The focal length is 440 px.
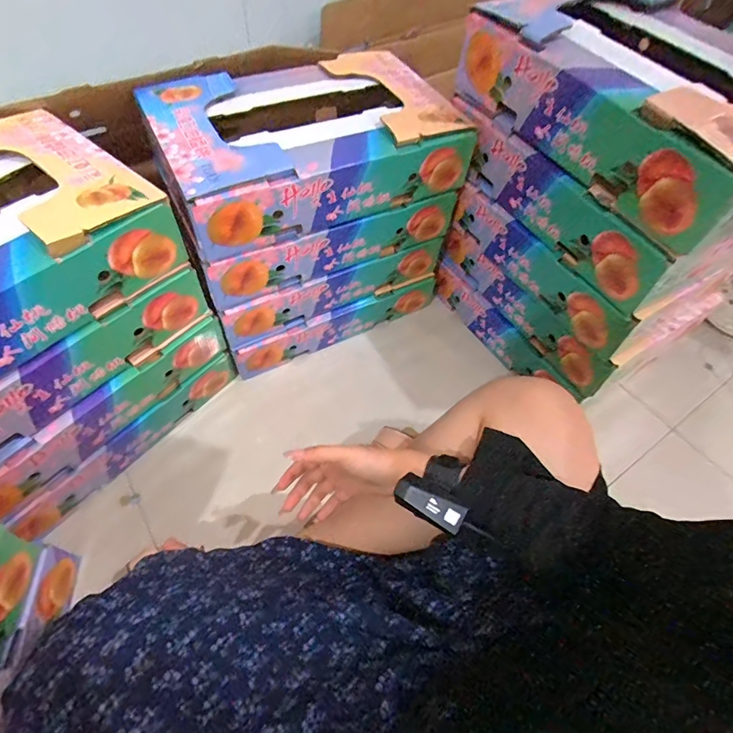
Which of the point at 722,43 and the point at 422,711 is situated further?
the point at 722,43

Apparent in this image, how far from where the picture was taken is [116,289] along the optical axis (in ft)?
1.66

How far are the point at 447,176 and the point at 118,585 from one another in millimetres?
647

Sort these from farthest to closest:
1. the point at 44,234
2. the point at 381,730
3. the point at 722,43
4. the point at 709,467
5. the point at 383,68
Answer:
the point at 709,467 → the point at 383,68 → the point at 722,43 → the point at 44,234 → the point at 381,730

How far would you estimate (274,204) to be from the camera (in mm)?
535

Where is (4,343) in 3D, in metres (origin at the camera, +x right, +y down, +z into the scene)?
(-0.355, -0.023, 0.432)

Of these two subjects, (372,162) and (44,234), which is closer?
(44,234)

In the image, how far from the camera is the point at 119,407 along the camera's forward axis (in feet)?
1.97

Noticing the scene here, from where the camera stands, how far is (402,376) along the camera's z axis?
870 mm

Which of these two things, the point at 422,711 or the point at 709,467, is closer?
the point at 422,711

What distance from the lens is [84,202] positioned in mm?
456

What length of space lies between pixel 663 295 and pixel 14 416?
2.497 ft

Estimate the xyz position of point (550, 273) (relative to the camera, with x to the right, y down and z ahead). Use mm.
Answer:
(261, -132, 624)

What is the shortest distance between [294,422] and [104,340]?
34.1cm

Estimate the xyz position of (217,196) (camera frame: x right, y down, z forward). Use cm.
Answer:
(-16.7, -19.0, 49.2)

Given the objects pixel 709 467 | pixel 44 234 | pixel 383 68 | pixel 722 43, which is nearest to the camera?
pixel 44 234

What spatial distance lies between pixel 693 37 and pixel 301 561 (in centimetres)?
74.8

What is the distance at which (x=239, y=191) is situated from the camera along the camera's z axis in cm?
50.0

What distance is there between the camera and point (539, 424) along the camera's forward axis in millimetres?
505

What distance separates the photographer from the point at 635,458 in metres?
0.77

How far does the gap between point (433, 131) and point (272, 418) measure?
522 millimetres

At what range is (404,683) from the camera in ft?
1.26

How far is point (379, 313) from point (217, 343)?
30.7 cm
